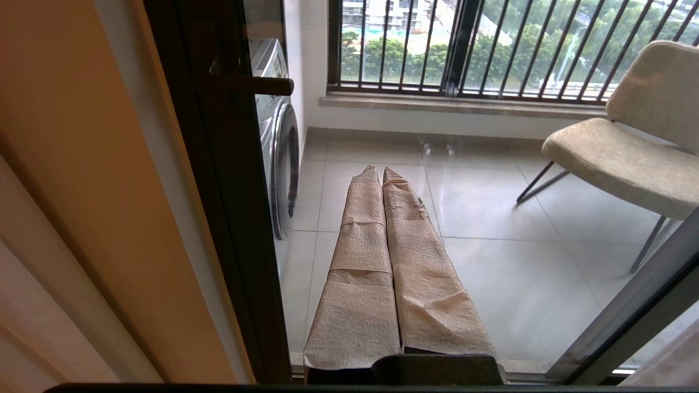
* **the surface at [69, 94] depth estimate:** 398 mm
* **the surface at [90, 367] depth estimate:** 606 mm
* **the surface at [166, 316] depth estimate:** 680 mm
